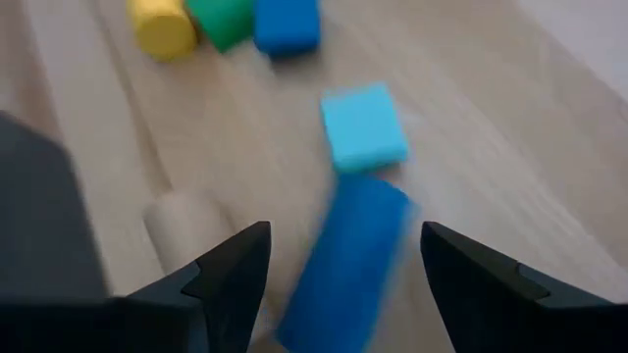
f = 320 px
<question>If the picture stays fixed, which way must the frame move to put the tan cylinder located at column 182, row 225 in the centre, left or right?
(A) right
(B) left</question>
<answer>(B)</answer>
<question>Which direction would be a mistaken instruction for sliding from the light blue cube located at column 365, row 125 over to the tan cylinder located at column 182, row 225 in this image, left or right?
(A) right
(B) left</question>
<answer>(A)</answer>
